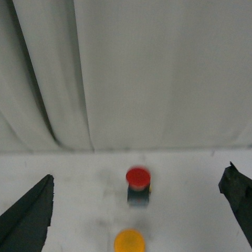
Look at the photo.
Distance from the claw tips to the yellow button located at (128, 241) is estimated at 19.2cm.
